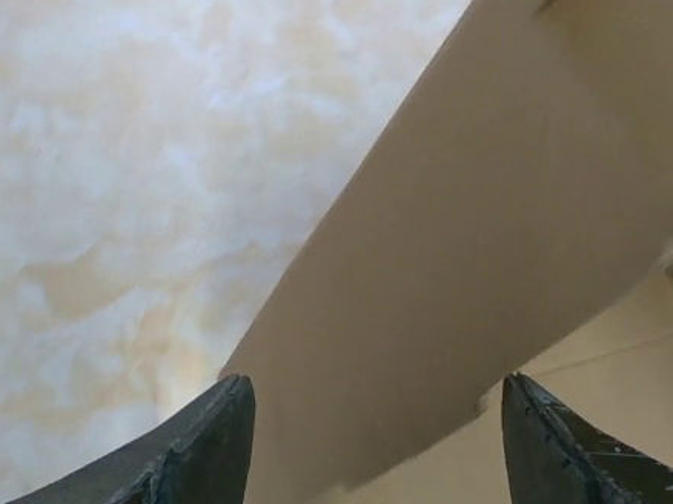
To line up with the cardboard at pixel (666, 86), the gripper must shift right.
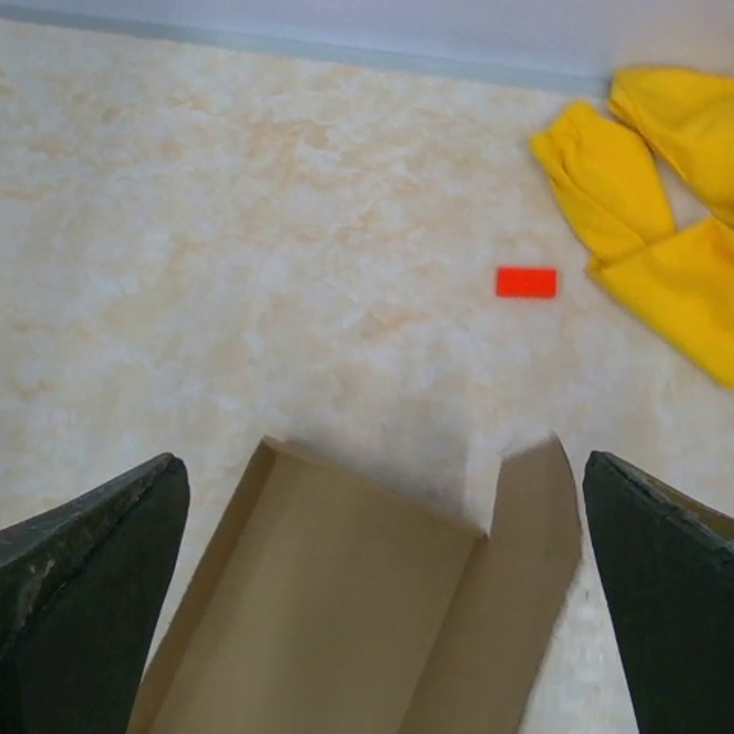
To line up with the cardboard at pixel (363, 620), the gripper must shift left.
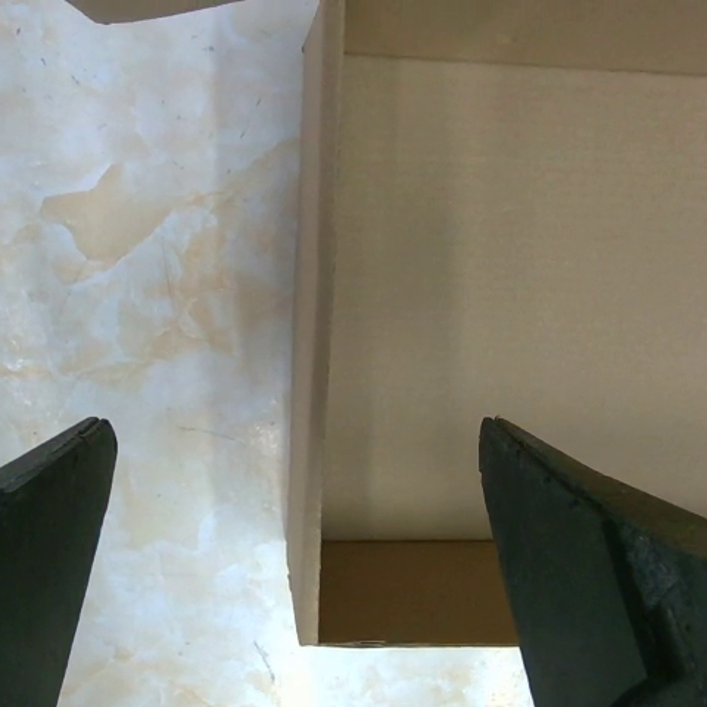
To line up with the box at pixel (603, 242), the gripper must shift right.
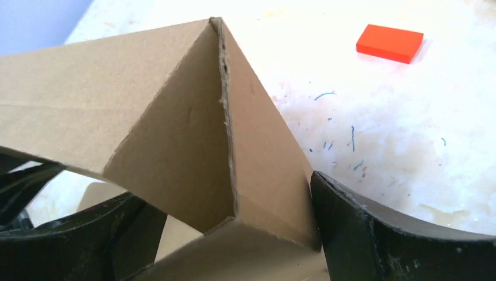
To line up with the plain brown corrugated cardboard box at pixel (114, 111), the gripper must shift left.
